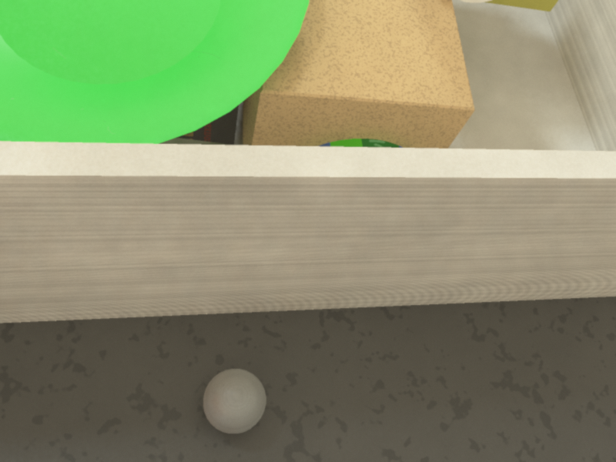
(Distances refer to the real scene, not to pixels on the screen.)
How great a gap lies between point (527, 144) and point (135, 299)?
234 mm

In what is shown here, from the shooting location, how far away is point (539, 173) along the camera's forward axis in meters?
0.172

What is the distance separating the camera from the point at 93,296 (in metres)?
0.224

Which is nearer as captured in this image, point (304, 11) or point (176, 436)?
point (304, 11)

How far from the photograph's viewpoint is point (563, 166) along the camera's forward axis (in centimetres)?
17.5

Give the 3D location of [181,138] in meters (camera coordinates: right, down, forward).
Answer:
(-0.064, -0.047, 0.292)

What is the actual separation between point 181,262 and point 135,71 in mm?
72

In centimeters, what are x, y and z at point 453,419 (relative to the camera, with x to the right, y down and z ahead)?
(6.5, 8.4, 25.7)

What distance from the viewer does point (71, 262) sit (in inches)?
7.58

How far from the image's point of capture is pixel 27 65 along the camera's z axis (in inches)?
8.12

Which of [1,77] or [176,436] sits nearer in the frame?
[1,77]

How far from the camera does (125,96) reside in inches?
7.95

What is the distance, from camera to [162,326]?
0.827 ft

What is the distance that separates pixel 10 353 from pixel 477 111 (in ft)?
0.890

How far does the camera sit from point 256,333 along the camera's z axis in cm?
25.8

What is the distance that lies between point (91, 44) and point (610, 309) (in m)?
0.274

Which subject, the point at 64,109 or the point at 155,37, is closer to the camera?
the point at 64,109
